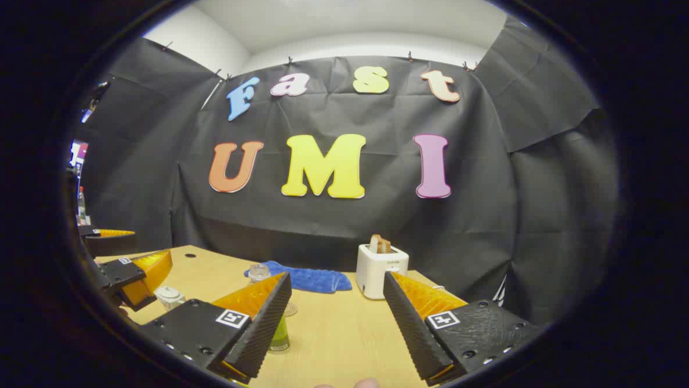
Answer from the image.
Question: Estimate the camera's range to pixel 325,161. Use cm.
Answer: 78.6 cm

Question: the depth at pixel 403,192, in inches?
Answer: 27.8 in

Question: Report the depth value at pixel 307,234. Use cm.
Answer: 72.3 cm

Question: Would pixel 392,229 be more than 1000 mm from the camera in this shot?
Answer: No

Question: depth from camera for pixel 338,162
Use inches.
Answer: 30.6 in

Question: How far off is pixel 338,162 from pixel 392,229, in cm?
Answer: 38.4 cm

